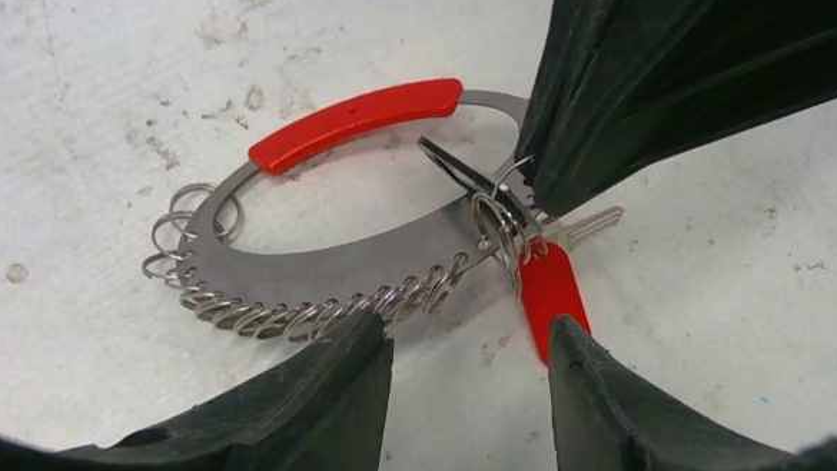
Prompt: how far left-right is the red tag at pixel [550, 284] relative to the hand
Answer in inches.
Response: 1.1 right

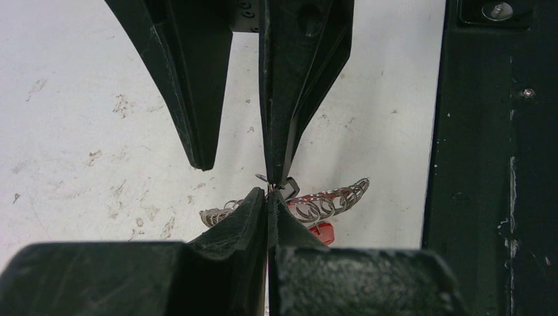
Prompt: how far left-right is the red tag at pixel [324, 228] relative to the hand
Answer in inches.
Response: 1.8 right

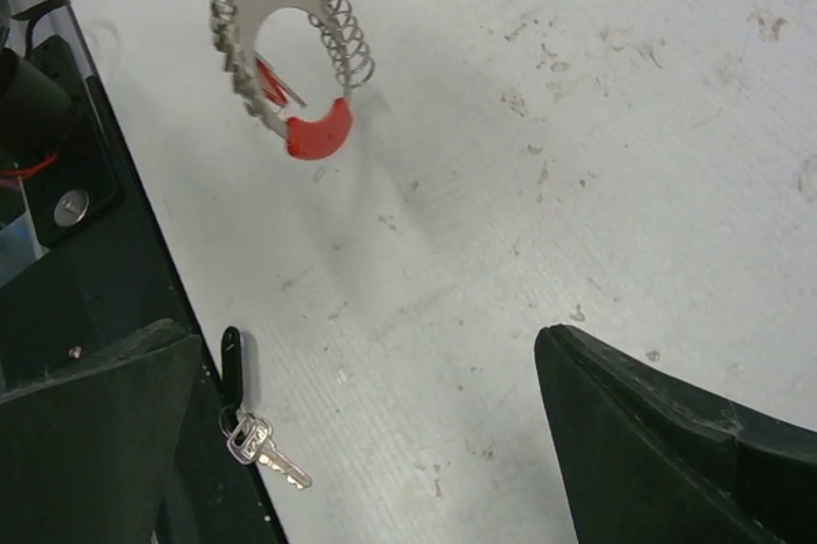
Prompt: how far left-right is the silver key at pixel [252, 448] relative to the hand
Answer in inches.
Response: 2.4 left

